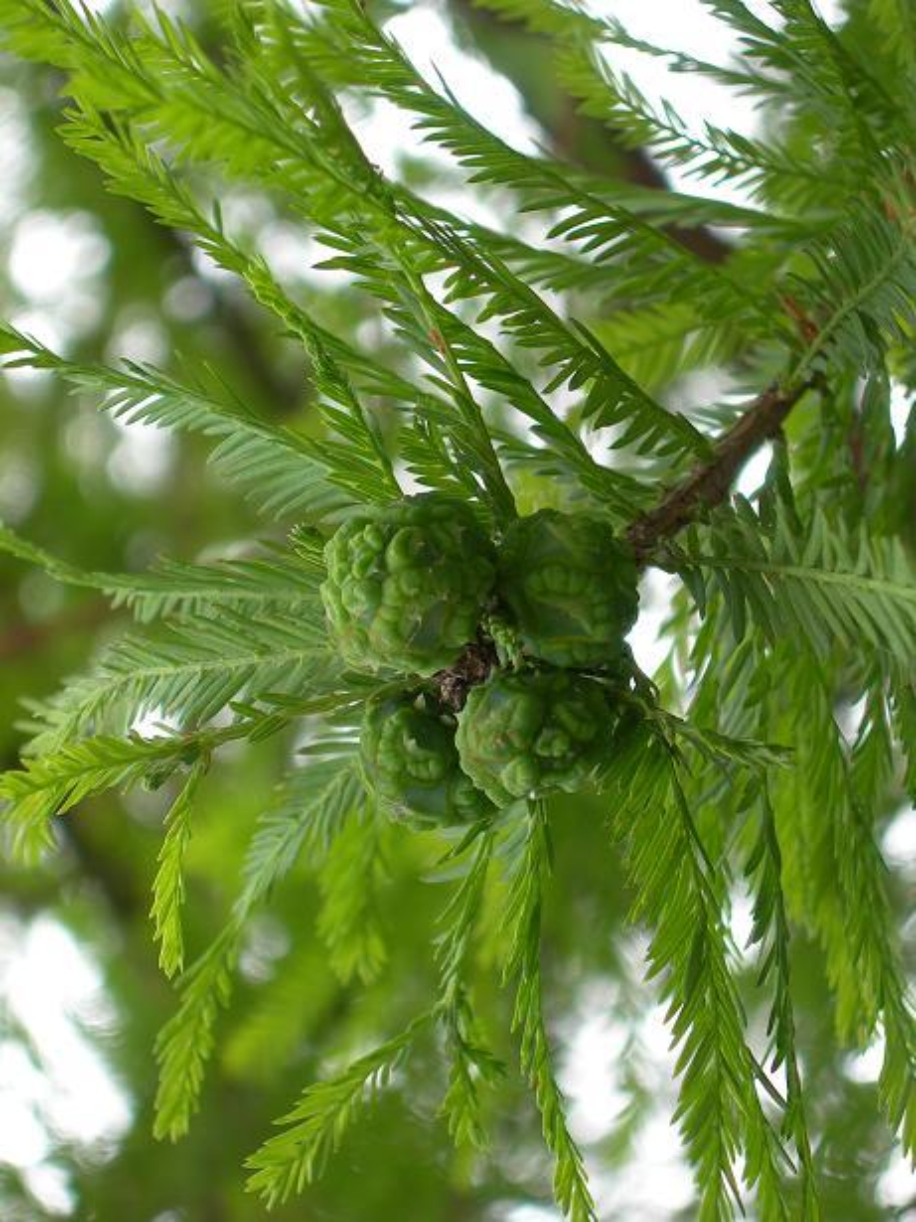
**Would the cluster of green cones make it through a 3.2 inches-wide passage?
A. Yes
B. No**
A.

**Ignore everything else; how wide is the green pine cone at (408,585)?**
1.0 inches

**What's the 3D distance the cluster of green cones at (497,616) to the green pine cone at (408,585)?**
0.7 inches

